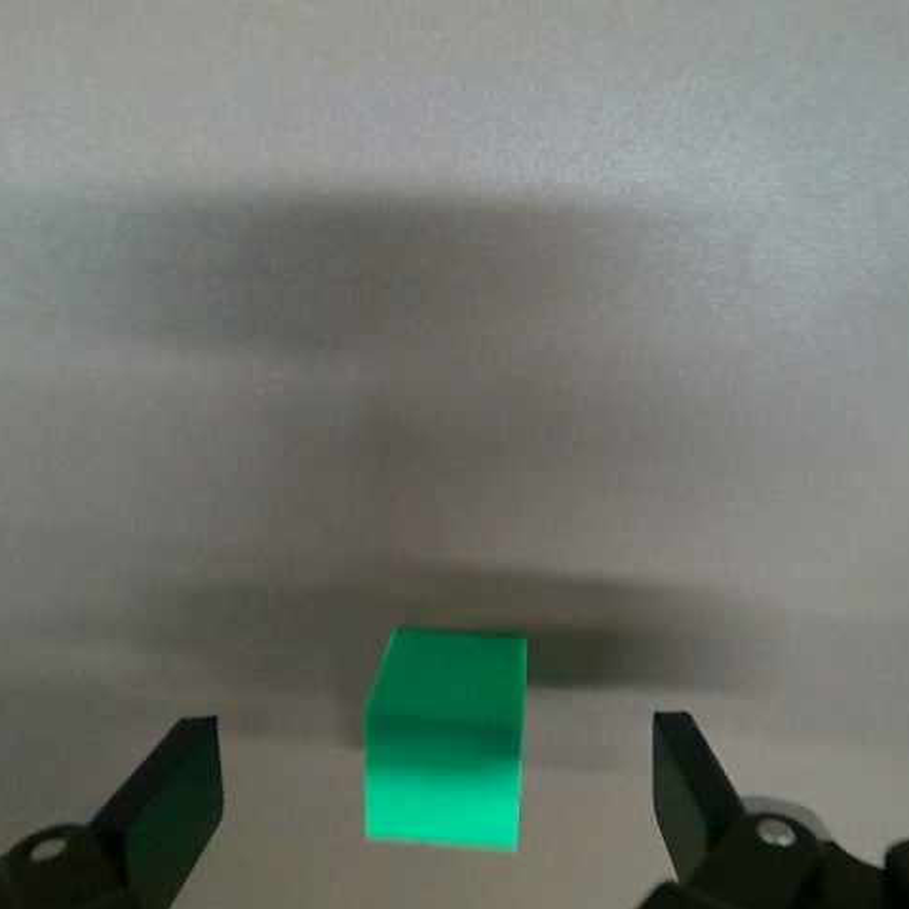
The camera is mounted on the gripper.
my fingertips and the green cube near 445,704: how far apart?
11 millimeters
